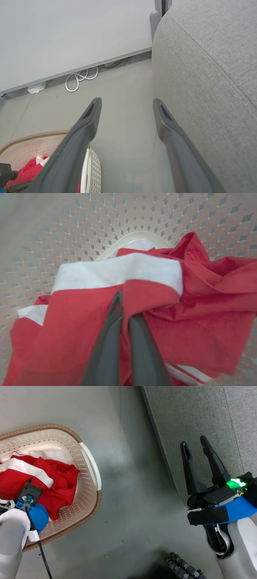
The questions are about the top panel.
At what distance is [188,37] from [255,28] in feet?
0.26

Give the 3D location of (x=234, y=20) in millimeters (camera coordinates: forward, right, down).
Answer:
(160, 135, -97)

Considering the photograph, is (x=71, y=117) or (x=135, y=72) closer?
(x=71, y=117)

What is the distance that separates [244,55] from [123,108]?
1.501 ft

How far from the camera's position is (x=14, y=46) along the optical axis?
54.1 cm

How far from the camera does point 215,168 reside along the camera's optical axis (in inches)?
5.21

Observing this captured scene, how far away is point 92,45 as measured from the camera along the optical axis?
603 mm

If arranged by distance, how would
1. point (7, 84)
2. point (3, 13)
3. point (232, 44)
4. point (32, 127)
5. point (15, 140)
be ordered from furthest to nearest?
point (7, 84) → point (32, 127) → point (3, 13) → point (15, 140) → point (232, 44)

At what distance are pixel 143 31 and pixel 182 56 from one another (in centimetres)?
46.5

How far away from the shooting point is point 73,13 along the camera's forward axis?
494 mm

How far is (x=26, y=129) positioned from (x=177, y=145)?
72.7 centimetres

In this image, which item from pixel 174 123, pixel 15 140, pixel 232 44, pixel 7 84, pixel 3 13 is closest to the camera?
pixel 174 123

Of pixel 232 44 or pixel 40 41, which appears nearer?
pixel 232 44

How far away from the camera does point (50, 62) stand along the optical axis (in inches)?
24.78

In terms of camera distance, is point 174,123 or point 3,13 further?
point 3,13

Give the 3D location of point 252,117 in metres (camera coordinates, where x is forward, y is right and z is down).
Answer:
(0.104, 0.102, 0.017)

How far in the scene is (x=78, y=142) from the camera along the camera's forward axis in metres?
0.07

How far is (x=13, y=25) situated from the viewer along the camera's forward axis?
19.06 inches

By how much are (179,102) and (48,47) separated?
0.61 metres

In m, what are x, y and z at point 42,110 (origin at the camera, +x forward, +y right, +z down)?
(0.644, -0.428, 0.069)

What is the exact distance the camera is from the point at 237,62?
0.13 metres

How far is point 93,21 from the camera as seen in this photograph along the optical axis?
53.0 cm

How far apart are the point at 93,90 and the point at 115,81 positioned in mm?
121
